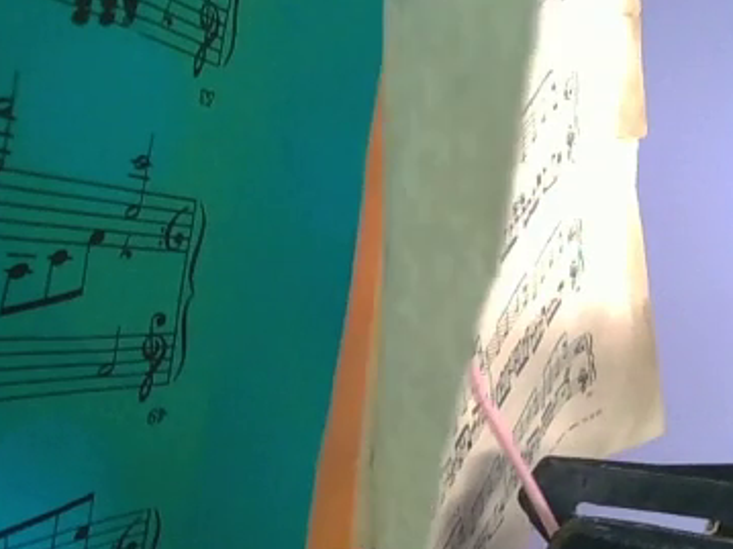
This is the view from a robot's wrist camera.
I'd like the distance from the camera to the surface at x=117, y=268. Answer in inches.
3.6 inches
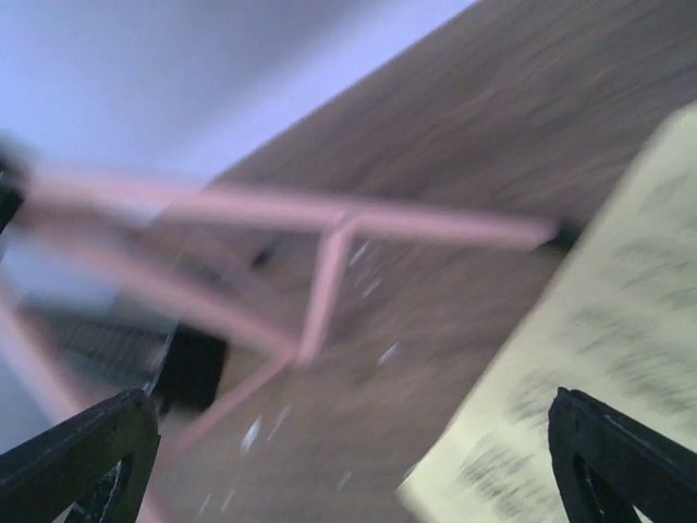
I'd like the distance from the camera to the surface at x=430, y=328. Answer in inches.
12.6 inches
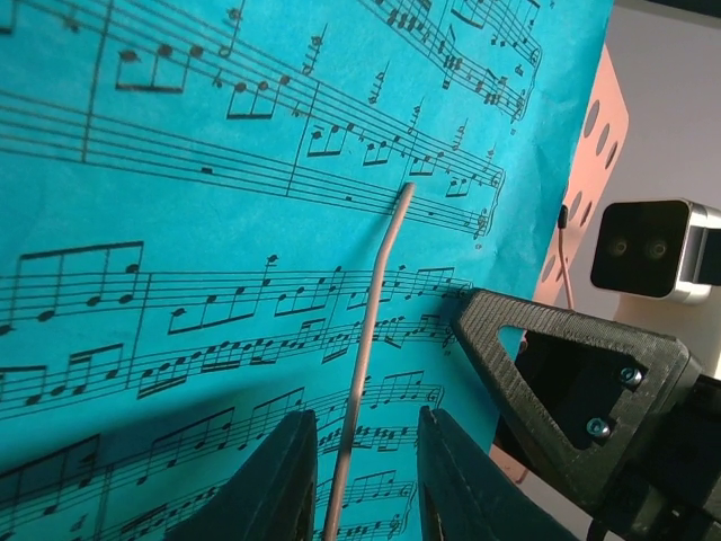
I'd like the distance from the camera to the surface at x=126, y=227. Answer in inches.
2.8 inches
